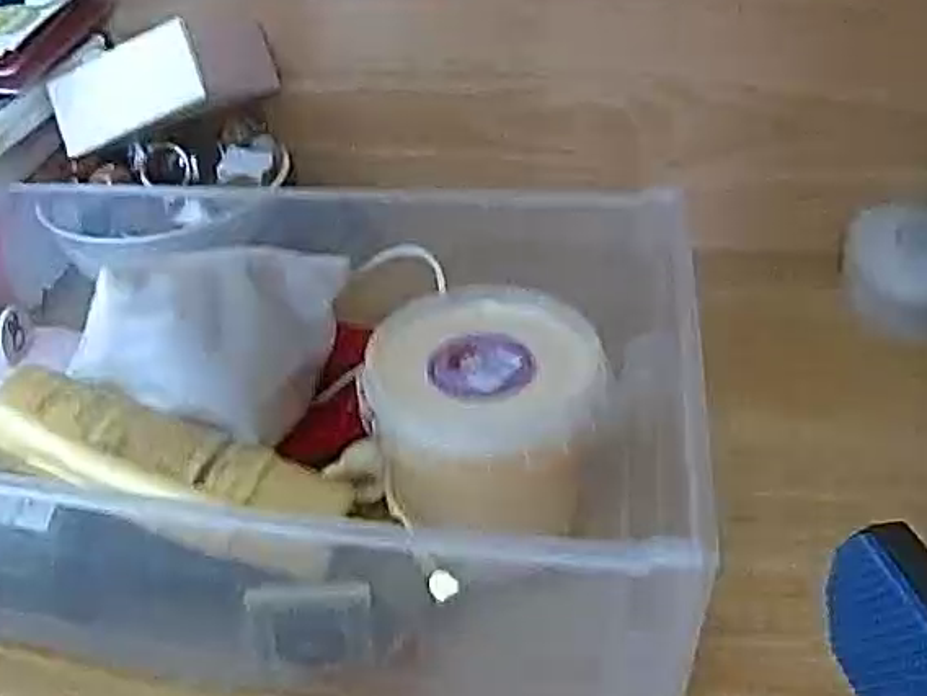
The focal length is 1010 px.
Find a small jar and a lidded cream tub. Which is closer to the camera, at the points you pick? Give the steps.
Small jar: pixel (908, 263), depth ≈ 37.4 cm
Lidded cream tub: pixel (483, 410), depth ≈ 25.6 cm
Depths: 25.6 < 37.4
Closer: lidded cream tub
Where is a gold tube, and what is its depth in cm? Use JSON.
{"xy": [139, 443], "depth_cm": 25.8}
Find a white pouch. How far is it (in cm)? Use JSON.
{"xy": [204, 329], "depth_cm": 28.8}
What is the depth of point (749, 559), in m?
0.29
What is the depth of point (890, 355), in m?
0.37
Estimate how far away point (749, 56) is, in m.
0.40
